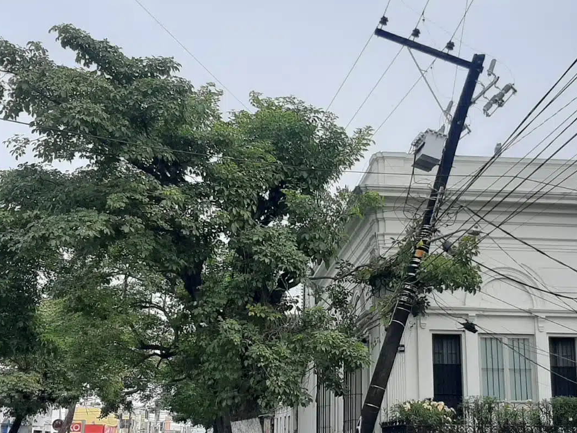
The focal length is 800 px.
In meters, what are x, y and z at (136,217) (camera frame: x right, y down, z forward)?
(-2.80, 0.02, 15.02)

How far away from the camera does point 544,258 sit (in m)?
19.2

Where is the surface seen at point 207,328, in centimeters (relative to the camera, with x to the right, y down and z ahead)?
(-158, 219, 1575)

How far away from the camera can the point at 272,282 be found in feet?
50.5

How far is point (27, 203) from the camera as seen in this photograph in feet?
52.1

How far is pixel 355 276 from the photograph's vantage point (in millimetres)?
17120

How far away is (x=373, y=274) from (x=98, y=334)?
360 inches

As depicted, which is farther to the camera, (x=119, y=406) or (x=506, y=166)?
(x=119, y=406)

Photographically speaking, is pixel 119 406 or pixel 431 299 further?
pixel 119 406

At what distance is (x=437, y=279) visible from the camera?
15277mm

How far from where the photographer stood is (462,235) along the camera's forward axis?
16509mm

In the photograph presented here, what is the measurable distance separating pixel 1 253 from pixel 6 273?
0.49m

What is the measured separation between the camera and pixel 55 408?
47571mm

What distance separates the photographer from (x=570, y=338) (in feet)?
61.9

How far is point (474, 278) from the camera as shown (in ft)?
52.0

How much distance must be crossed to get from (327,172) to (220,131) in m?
2.50

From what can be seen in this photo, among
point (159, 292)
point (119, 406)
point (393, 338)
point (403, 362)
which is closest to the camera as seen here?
point (393, 338)

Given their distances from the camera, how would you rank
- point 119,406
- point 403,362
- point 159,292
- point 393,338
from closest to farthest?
1. point 393,338
2. point 403,362
3. point 159,292
4. point 119,406

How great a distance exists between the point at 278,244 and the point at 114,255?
341 cm

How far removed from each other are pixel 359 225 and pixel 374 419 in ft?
24.6

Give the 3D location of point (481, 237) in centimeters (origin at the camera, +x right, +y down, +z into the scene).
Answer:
(457, 49, 1878)

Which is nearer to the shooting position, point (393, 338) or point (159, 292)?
point (393, 338)

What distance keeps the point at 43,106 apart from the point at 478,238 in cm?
931
